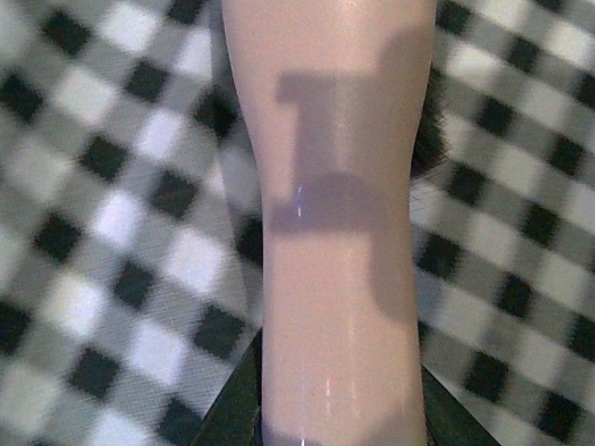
i need the depth for the spot at pixel 332,314
Answer in meters. Digits only.
Answer:
0.074
depth of the spot at pixel 165,7
Answer in meters. Digits only.
Answer:
0.119
The spot at pixel 228,17 is how far from the camera in meters? Digits only.
Answer:
0.097
What's the depth of the spot at pixel 220,413 in this frame in meters? Digits only.
Answer:
0.076
In this picture, how far from the camera is the spot at pixel 348,20 in meters? Digits only.
Answer:
0.083
When you look at this photo, can you tell me which of the two, the spot at pixel 578,11 or the spot at pixel 77,327, is positioned farther away from the camera that took it?
Answer:
spot at pixel 578,11
